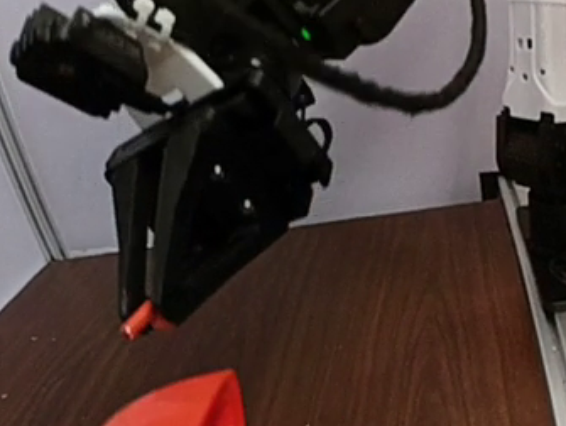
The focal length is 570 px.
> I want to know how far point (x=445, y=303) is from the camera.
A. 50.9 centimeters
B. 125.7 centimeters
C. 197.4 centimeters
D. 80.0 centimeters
A
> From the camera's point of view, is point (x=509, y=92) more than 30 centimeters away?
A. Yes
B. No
A
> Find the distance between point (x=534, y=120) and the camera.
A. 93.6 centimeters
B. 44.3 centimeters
B
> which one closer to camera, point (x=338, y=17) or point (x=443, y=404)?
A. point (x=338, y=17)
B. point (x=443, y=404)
A
